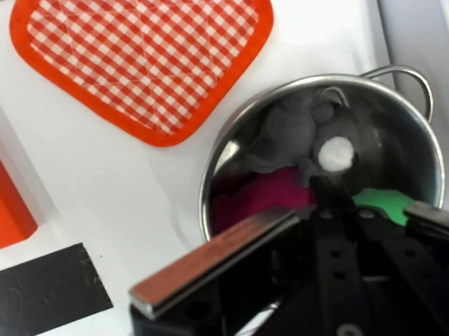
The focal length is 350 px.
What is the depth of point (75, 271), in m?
0.220
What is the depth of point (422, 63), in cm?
19.0
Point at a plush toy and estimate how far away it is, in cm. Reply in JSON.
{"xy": [306, 139], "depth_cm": 19.2}
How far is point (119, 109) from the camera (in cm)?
19.8
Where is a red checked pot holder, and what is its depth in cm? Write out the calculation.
Location: (146, 52)
Opposite edges: (34, 68), (245, 68)
Span in the image = 245 - 34 = 211 px
Real span: about 11.1 cm
Depth = focal length * real span / span in the image = 350 * 11.1 / 211 = 18.4 cm
